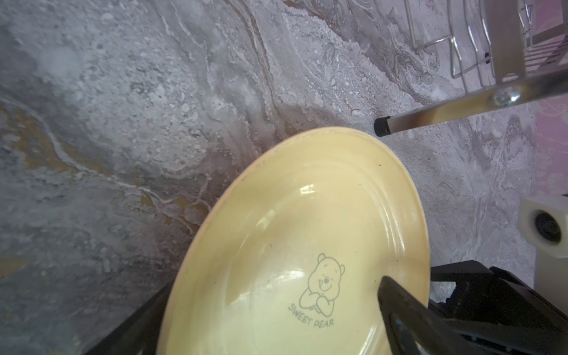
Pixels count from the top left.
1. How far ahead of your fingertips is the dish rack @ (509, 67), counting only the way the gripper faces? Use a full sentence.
To be level with the dish rack @ (509, 67), the gripper must still advance 6.3 centimetres.
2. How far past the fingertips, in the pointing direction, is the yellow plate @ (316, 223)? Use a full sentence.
Only counting the approach direction, the yellow plate @ (316, 223) is forward of the fingertip plane by 4.2 centimetres.
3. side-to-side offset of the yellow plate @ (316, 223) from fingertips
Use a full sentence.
Measured sideways from the fingers, the position of the yellow plate @ (316, 223) is 2.4 centimetres right.
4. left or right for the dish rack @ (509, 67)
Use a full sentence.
To center on the dish rack @ (509, 67), the arm must translate right.
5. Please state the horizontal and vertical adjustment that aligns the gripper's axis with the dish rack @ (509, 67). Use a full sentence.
The in-plane displacement from the gripper axis to the dish rack @ (509, 67) amounts to 13.1 centimetres right and 8.8 centimetres up.
